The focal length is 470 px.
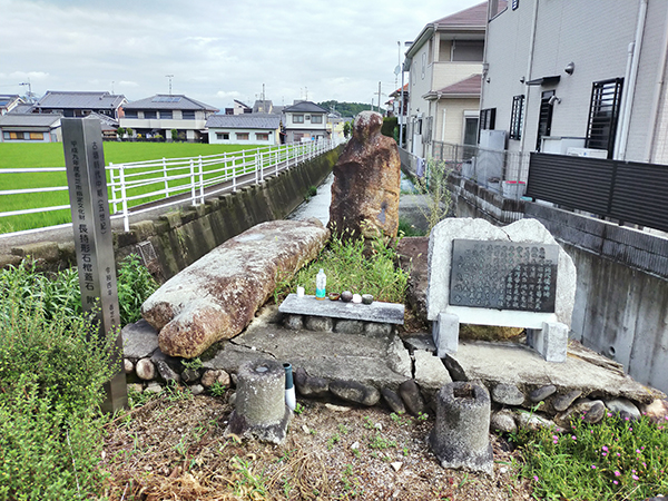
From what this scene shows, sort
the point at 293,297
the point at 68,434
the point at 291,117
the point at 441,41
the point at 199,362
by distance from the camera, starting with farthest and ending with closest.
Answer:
the point at 291,117 > the point at 441,41 > the point at 293,297 > the point at 199,362 > the point at 68,434

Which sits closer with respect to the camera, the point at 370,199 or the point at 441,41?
the point at 370,199

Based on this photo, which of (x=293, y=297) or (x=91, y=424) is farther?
(x=293, y=297)

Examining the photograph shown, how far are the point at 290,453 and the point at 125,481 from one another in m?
1.13

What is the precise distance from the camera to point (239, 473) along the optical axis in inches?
129

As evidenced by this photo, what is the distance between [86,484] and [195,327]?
170 centimetres

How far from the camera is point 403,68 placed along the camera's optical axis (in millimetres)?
35031

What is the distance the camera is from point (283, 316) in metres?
5.40

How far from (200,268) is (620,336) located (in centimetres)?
520

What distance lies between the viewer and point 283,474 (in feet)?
10.9

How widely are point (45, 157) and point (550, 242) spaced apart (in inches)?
896

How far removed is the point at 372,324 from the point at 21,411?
10.4 ft

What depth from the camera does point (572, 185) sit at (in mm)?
7484

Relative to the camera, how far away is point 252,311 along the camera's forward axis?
511 cm

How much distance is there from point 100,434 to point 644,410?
4295 millimetres

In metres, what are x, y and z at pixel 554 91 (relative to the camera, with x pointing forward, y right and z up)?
(11.42, 5.32, 3.82)

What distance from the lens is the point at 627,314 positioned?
5.82 meters

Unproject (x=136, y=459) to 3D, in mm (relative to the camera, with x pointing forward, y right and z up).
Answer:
(3410, -1421, -1501)

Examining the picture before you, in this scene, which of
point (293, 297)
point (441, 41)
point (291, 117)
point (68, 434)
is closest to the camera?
point (68, 434)

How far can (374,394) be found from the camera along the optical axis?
4.11 metres

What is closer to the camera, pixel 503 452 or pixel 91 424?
pixel 91 424

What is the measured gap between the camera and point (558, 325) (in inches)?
175

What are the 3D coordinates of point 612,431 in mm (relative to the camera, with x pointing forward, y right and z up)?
(3809, 2240, -1453)
